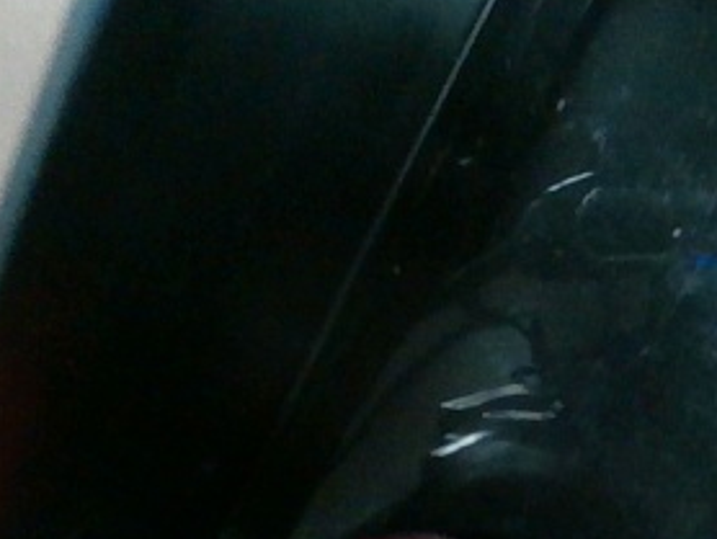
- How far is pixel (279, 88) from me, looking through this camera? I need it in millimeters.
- 148 millimeters
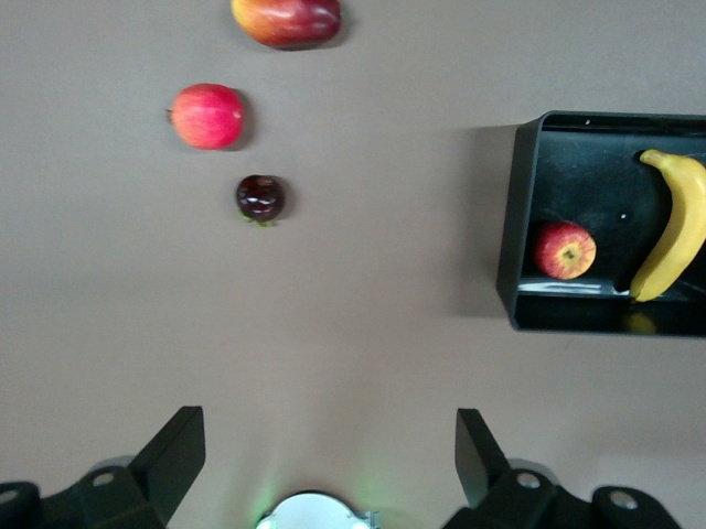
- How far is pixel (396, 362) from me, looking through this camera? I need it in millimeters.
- 625 millimeters
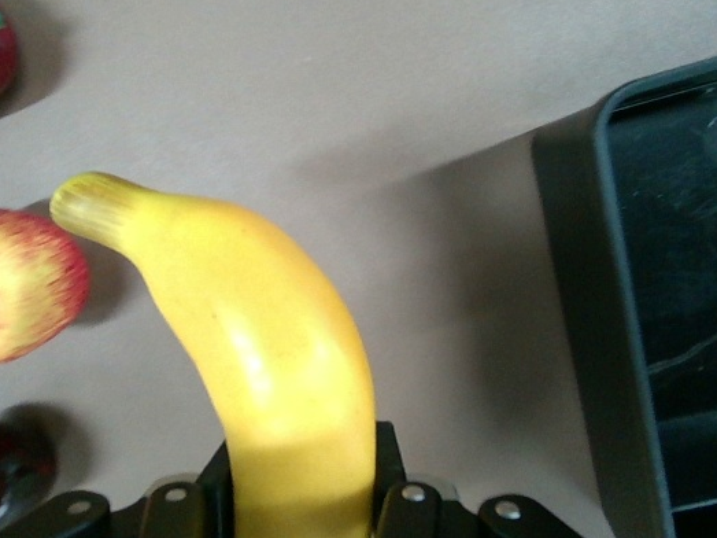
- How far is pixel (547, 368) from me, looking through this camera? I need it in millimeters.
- 283 millimeters
